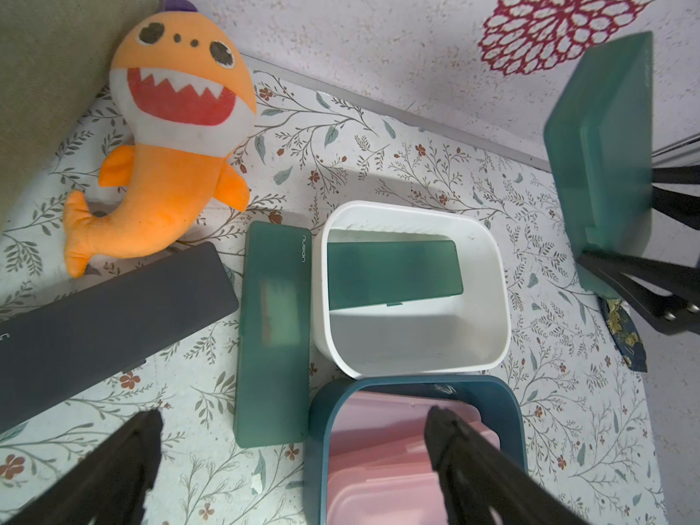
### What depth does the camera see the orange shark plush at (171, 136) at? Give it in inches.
8.0 inches

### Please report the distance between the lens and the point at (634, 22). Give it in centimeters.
37.5 centimeters

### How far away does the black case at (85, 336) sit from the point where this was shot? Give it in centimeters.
19.8 centimeters

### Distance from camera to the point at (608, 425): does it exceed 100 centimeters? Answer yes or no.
no

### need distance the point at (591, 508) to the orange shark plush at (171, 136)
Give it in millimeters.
689 millimeters

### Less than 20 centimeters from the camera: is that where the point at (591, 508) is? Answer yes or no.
no

